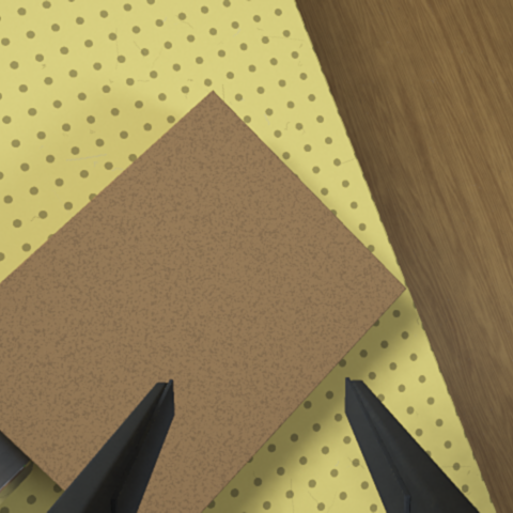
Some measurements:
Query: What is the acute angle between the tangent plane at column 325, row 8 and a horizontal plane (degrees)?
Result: approx. 0 degrees
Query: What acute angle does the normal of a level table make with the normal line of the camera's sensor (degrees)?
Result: approx. 7 degrees
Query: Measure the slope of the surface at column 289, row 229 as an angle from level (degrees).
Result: approx. 0 degrees
